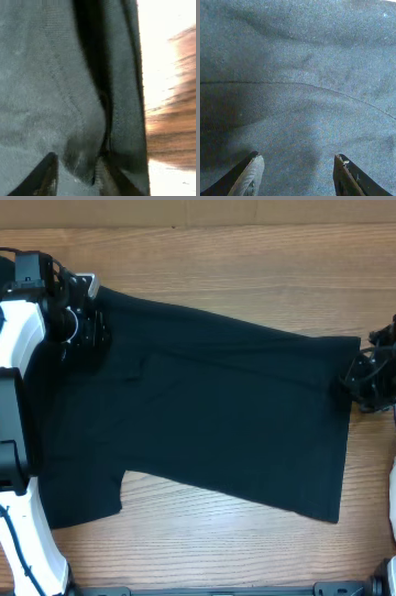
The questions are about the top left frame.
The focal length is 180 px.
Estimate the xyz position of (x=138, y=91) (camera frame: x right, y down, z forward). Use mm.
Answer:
(19, -3, 88)

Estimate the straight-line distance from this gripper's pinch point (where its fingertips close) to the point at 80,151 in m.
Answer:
0.01

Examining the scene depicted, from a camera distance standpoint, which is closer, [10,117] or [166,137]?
[166,137]

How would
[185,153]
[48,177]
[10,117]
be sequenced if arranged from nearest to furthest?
[48,177]
[185,153]
[10,117]

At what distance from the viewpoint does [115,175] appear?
0.220 ft

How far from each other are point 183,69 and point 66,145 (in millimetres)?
77

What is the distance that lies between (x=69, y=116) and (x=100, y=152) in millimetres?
27

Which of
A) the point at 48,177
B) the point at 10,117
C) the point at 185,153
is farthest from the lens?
the point at 10,117

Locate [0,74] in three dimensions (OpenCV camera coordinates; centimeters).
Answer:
(-6.7, -1.6, 11.5)

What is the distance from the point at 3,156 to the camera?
14.0 centimetres

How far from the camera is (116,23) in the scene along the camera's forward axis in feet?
0.27

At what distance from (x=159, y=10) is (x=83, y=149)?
82mm

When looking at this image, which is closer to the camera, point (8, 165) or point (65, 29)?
point (65, 29)

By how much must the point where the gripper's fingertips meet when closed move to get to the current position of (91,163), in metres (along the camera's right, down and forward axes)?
(0.008, 0.006, 0.015)

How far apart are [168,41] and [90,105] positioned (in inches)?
1.92

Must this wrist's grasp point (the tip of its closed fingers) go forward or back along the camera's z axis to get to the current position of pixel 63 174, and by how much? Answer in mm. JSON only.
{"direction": "forward", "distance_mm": 26}

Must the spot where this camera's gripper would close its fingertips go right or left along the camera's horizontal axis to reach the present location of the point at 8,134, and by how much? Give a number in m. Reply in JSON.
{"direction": "left", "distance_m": 0.057}

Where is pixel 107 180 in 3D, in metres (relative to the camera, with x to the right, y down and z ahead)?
(0.003, 0.031, 0.067)

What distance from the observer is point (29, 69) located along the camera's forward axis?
0.348 feet

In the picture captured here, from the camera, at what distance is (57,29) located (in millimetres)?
93

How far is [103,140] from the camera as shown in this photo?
0.331 ft

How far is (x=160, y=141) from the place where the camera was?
0.304ft

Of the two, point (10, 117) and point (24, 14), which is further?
point (10, 117)

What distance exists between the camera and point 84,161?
110 mm

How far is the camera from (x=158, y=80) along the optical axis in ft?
0.28

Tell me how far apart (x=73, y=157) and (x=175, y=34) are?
87 millimetres
